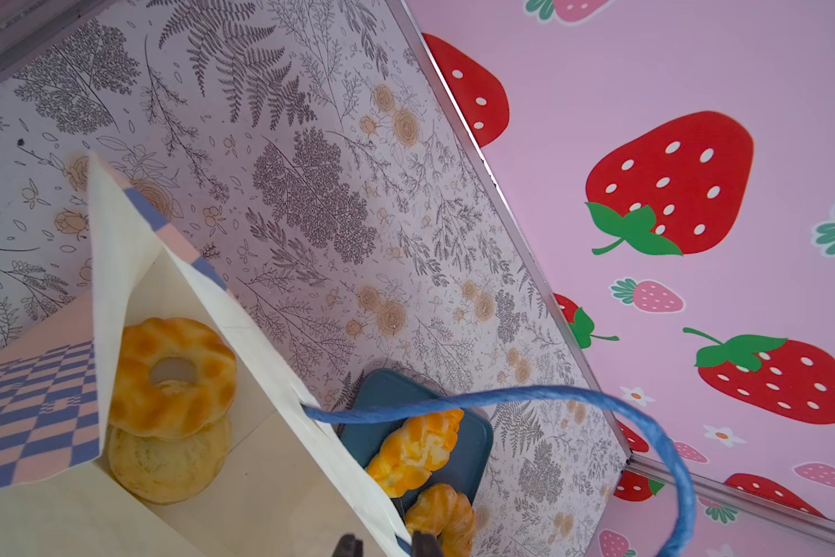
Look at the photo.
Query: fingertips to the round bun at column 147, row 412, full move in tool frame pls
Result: left: 18.4 centimetres, then down: 9.1 centimetres, then forward: 16.7 centimetres
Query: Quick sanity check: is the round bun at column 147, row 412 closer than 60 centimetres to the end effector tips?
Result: yep
